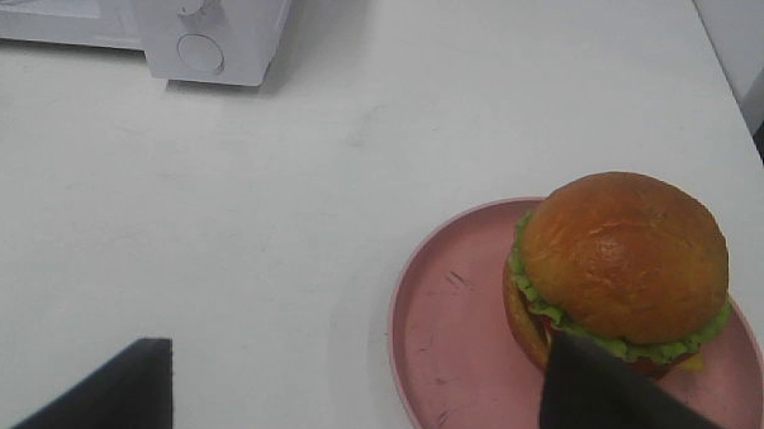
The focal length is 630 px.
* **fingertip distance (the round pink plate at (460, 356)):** 27.0 centimeters
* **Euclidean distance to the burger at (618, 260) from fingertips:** 21.9 centimeters
